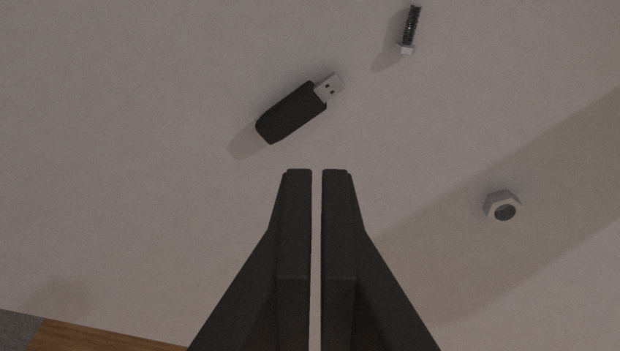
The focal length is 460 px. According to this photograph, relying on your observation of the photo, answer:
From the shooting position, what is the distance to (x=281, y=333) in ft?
0.331

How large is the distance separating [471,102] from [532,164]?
1.92 inches

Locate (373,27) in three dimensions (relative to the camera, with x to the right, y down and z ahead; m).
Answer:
(0.027, -0.062, 0.195)

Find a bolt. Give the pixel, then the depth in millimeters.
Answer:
(409,31), 190 millimeters

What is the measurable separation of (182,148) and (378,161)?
0.098 metres

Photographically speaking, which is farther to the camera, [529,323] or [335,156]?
[529,323]

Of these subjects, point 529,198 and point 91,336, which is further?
point 91,336

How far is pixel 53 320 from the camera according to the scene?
2.182 feet

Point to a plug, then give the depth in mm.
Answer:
[298,108], 203 mm

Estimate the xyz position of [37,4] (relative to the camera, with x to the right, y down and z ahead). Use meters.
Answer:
(-0.114, -0.072, 0.194)

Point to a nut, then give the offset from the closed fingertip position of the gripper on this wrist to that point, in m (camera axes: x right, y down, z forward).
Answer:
(504, 214), offset (0.099, 0.012, 0.108)

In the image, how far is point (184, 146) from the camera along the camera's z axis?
22.9 centimetres

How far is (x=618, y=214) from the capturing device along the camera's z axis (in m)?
0.243

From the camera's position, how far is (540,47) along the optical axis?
19.7 cm

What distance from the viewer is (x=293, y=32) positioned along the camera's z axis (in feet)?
0.646

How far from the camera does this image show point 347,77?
20.7 cm

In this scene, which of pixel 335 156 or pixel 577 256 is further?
pixel 577 256

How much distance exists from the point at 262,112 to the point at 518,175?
0.429 ft

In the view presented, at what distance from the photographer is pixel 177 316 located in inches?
11.66

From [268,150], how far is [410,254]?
4.02 inches
